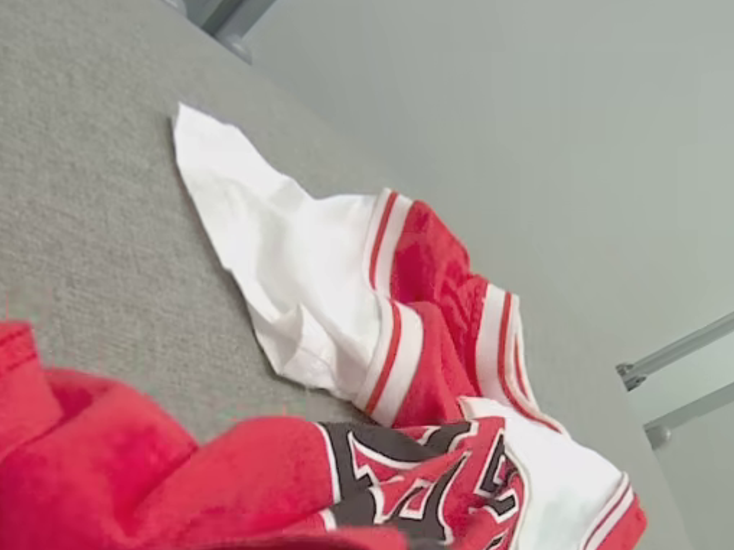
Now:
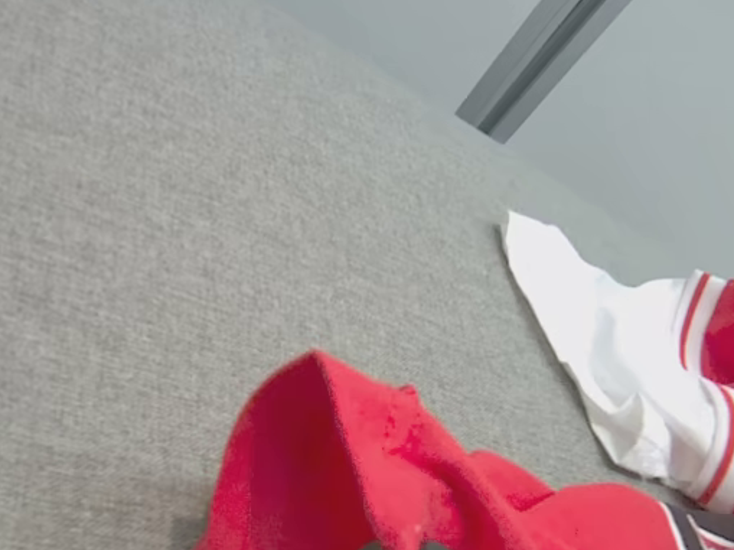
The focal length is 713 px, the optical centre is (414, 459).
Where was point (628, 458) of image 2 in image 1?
[288, 368]
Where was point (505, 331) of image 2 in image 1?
[164, 232]
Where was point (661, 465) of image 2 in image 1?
[326, 376]
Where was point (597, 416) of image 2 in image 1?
[262, 325]
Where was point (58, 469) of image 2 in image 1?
out of view
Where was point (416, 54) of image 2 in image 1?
out of view
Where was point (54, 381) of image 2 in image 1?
out of view
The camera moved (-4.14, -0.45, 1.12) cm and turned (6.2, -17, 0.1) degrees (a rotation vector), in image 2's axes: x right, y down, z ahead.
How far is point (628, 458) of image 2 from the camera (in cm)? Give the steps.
Same point in image 1: (288, 368)
Lens distortion: small
With the camera's turn undone = (288, 368) rotated by (-6.2, 17, -0.1) degrees = (502, 447)
Shift in x = 502 − 628 = -126 px
Pixels from centre = 502 − 414 = 88 px
Depth = (focal length × move right − pixels from centre × move ahead) / shift = (713 × (-4.14) − 88 × 1.12) / (-126) = (-2951.82 − 98.56) / (-126) = -3050.38 / (-126) = 24.2 cm
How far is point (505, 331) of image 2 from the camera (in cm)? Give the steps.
Same point in image 1: (164, 232)
Lens distortion: small
With the camera's turn undone = (164, 232) rotated by (-6.2, 17, -0.1) degrees = (388, 325)
Shift in x = 388 − 505 = -117 px
Pixels from centre = 388 − 414 = -26 px
Depth = (focal length × move right − pixels from centre × move ahead) / shift = (713 × (-4.14) − (-26) × 1.12) / (-117) = (-2951.82 − (-29.12)) / (-117) = -2922.7 / (-117) = 25.0 cm
